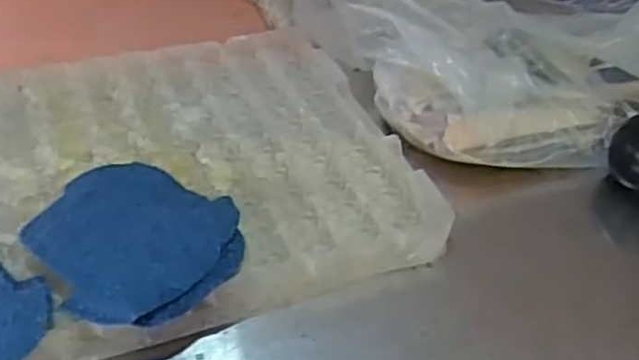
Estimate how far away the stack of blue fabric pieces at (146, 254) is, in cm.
54.6
